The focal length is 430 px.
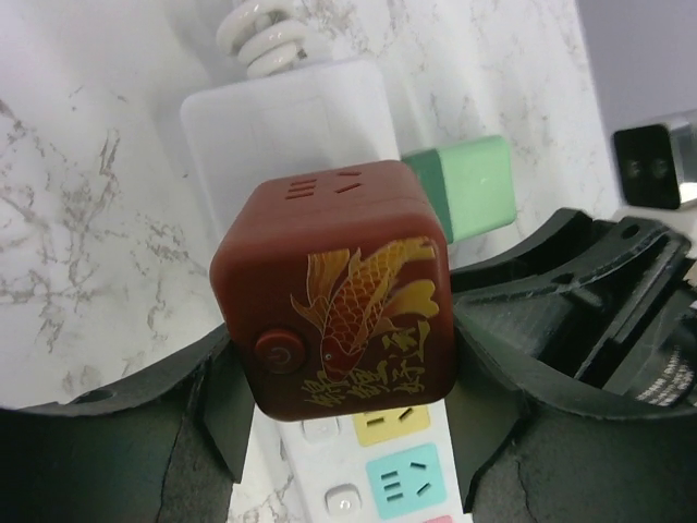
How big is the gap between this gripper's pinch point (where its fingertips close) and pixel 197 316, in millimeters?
78

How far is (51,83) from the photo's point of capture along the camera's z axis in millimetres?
153

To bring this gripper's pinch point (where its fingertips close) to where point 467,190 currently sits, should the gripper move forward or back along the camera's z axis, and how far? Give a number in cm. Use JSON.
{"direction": "forward", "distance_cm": 3.1}

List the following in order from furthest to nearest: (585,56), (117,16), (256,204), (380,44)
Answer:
(585,56) > (380,44) > (117,16) > (256,204)

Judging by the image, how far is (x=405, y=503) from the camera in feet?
0.664

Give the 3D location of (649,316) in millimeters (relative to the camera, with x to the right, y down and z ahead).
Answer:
(117, 21, 168)

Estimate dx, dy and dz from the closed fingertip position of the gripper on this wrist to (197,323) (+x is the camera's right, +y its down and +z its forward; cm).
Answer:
(-6.8, 0.8, 3.8)

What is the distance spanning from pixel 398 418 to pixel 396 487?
36mm

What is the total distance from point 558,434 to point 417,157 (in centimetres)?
13.9

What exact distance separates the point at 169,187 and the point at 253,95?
0.174 ft

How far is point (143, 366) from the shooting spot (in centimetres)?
17.5

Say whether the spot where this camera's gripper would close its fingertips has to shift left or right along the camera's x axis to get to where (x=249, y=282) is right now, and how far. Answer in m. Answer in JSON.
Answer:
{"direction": "left", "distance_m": 0.022}

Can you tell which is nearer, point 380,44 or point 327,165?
point 327,165

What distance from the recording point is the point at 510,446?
81mm

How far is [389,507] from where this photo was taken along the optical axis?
0.202 metres

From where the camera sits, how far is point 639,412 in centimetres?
6.1

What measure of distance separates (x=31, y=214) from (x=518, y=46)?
1.060ft

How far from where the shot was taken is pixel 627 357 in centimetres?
16.9

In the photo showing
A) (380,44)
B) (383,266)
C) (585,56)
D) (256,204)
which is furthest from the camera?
(585,56)

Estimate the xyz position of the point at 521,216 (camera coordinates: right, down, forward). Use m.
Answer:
(0.128, -0.036, 0.326)

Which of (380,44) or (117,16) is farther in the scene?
(380,44)

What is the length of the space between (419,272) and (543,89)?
30.9 centimetres

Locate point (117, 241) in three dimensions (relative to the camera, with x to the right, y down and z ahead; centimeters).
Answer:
(-9.4, -0.9, 16.7)

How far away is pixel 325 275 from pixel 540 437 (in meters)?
0.053

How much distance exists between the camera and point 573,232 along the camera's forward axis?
0.215m

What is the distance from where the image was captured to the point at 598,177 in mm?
397

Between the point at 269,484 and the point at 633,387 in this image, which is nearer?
the point at 633,387
